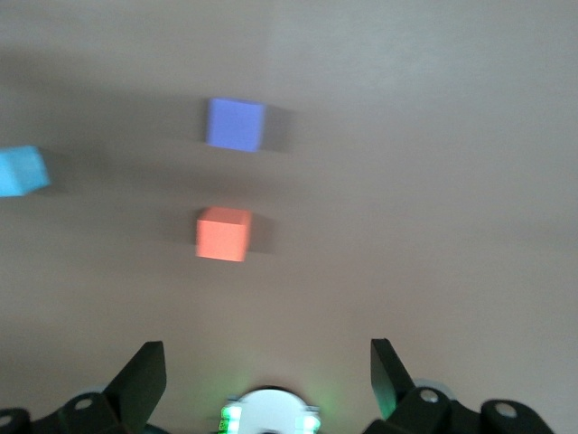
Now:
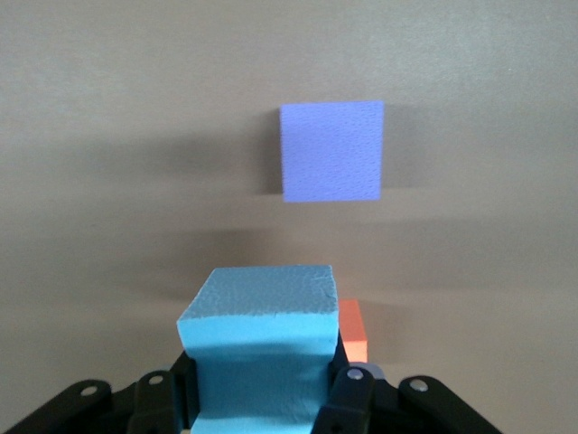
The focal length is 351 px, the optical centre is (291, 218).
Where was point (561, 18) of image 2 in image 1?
[360, 80]
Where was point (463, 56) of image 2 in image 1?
[313, 88]
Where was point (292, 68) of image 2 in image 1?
[226, 78]
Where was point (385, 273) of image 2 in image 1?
[265, 198]
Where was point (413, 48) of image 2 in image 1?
[288, 79]
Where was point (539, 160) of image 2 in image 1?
[349, 149]
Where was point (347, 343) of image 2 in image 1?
[234, 226]
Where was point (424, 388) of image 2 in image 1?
on the gripper
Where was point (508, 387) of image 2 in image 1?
[329, 277]
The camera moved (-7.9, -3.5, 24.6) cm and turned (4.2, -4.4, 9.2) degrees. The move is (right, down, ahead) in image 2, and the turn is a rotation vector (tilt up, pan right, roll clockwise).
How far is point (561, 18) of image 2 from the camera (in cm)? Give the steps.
Match in image 1: (360, 80)
Lens distortion: small
Without the rotation = (360, 80) rotated by (-4.2, 4.4, -9.2) degrees = (365, 96)
Disparity in x = 365 − 561 = -196 px
Pixels from centre = 365 − 291 = 74 px
Depth = (focal length × move right − pixels from centre × move ahead) ÷ disparity = (351 × (-7.9) − 74 × 24.6) ÷ (-196) = (-2772.9 − 1820.4) ÷ (-196) = -4593.3 ÷ (-196) = 23.4 cm
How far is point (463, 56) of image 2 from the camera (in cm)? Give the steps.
Match in image 1: (313, 88)
Lens distortion: small
Without the rotation = (313, 88) rotated by (-4.2, 4.4, -9.2) degrees = (321, 112)
Disparity in x = 321 − 463 = -142 px
Pixels from centre = 321 − 291 = 30 px
Depth = (focal length × move right − pixels from centre × move ahead) ÷ disparity = (351 × (-7.9) − 30 × 24.6) ÷ (-142) = (-2772.9 − 738) ÷ (-142) = -3510.9 ÷ (-142) = 24.7 cm
